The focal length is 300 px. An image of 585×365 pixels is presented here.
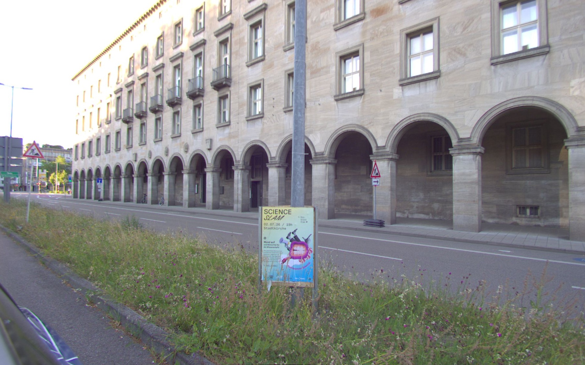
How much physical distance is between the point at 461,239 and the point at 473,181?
273 cm

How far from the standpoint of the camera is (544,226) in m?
13.3

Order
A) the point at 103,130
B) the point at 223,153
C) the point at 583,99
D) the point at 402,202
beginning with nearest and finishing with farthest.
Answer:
the point at 583,99 → the point at 402,202 → the point at 223,153 → the point at 103,130

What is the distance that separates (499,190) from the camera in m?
14.4

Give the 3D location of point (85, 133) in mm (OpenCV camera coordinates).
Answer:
(-31507, -7321, 47192)

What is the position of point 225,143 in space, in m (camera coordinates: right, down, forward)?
(-4.77, -2.85, 23.16)

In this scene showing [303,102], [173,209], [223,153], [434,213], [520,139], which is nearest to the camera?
[303,102]

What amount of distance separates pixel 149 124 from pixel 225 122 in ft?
42.0

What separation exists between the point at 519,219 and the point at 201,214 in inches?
731

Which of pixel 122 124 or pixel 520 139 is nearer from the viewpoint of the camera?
pixel 520 139

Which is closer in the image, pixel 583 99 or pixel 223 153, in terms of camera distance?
pixel 583 99

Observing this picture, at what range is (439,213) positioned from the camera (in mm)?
16140

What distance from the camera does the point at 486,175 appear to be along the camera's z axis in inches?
580

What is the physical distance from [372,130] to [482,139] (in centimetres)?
469

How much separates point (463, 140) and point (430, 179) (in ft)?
14.5

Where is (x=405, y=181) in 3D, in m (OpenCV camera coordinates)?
(6.75, 0.02, 17.38)

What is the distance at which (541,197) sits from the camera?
13412mm

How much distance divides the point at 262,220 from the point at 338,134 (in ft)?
21.2

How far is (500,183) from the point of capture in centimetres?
1445

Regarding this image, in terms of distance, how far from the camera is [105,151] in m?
41.0

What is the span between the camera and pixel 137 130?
34089 millimetres

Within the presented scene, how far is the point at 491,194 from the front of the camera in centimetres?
1464

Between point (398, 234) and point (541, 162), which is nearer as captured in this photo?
point (398, 234)
